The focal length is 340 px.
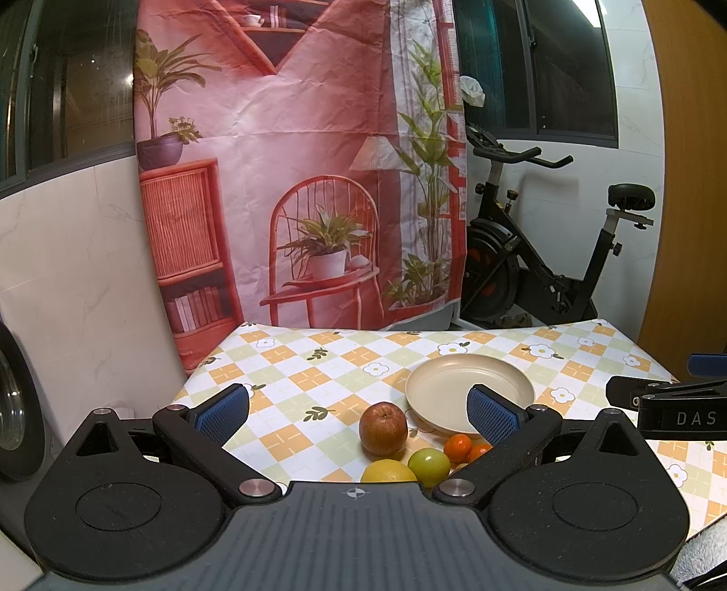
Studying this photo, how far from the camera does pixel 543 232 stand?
1.48 metres

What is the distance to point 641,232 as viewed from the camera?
1.06 meters

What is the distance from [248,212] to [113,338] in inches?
26.90

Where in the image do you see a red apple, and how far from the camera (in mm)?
(383, 428), 380 mm

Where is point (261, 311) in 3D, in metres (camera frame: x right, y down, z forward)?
(-0.285, 0.015, 1.006)

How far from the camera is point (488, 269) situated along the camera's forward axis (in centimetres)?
149.9

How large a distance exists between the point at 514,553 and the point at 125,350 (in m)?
1.31

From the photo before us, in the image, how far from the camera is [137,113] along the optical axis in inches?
24.24

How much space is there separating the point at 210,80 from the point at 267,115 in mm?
201

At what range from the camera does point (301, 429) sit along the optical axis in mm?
448

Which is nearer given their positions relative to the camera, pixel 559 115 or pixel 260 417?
pixel 260 417

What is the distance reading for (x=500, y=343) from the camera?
62.9 centimetres

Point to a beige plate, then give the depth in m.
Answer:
(455,387), 0.505 m

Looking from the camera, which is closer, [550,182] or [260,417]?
[260,417]

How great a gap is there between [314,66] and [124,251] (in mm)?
858

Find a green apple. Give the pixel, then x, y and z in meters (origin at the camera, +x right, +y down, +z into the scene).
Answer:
(428, 465), at (0.078, 0.170, 0.332)

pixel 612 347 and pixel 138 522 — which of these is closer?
pixel 138 522

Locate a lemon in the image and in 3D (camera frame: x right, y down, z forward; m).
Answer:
[387,472], at (0.032, 0.166, 0.312)

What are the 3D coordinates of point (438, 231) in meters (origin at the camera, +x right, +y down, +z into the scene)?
(0.344, -0.314, 1.361)

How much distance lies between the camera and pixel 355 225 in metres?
1.12

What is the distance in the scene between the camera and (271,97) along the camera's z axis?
0.81 metres
